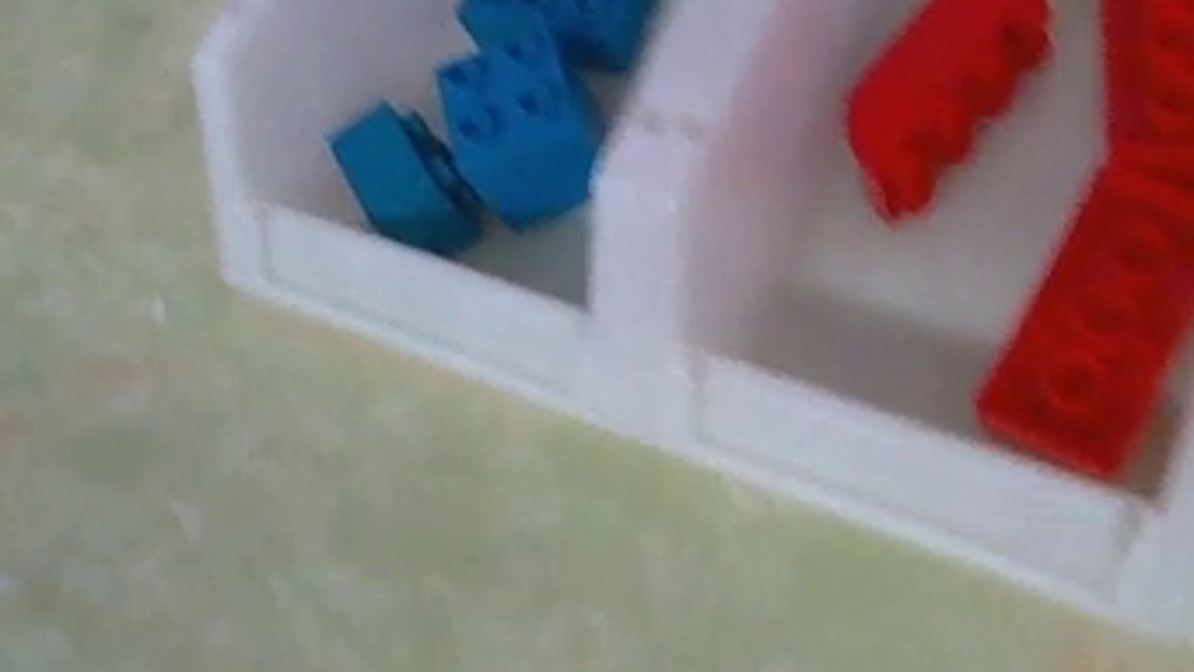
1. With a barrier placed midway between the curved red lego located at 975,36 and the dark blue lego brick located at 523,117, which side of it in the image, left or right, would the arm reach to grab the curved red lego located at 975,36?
right
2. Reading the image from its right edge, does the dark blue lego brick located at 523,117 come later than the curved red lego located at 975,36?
yes
